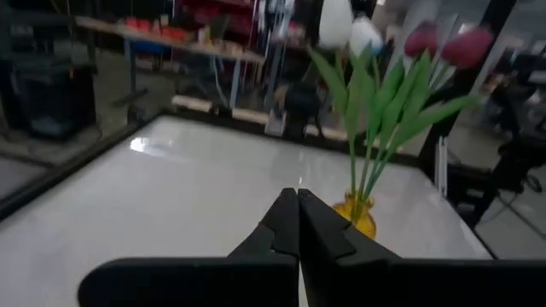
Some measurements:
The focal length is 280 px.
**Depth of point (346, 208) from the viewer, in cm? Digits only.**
33.3

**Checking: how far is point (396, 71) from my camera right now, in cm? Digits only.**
31.2

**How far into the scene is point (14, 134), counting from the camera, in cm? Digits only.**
215.2

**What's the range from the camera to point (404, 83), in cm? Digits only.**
30.6

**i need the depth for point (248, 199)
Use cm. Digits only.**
49.4

